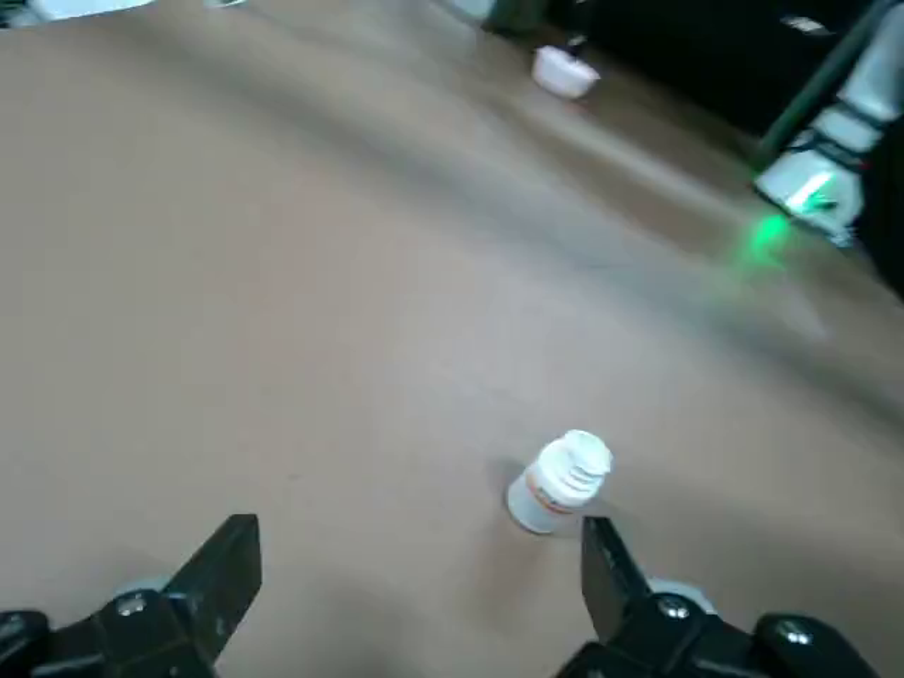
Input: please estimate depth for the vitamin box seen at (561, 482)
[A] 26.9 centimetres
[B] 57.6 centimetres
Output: [A] 26.9 centimetres
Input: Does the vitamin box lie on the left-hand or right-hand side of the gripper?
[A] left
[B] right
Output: [B] right
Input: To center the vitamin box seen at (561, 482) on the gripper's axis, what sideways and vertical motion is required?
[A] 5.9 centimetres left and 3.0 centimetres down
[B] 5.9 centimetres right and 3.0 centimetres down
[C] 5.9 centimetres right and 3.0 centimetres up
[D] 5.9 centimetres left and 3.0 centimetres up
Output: [B] 5.9 centimetres right and 3.0 centimetres down
